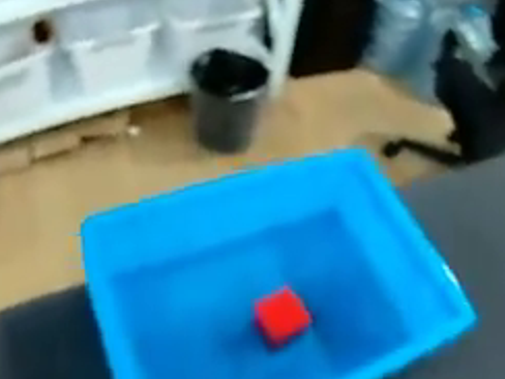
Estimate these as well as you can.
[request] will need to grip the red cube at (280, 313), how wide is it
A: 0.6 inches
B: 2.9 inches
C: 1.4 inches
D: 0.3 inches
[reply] C
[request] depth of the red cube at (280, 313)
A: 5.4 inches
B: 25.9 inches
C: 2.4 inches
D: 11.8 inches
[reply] D
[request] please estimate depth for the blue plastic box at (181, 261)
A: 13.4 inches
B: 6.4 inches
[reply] A
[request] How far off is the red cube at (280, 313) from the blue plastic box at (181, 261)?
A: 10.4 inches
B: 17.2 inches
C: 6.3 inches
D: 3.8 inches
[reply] D
